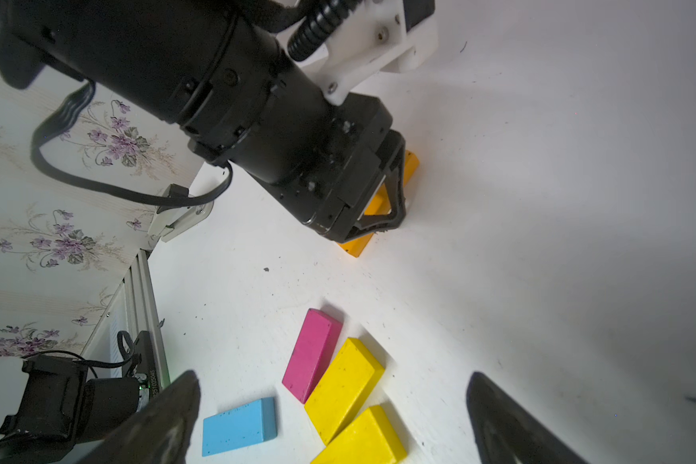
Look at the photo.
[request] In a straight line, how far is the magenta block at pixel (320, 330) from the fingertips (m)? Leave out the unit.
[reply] 0.116
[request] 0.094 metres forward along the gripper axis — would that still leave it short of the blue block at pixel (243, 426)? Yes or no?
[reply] No.
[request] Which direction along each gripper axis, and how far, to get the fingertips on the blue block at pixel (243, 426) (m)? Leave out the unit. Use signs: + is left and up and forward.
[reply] [0.071, -0.150, 0.072]
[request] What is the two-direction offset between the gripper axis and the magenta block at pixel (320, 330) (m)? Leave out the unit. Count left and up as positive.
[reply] [0.005, -0.069]
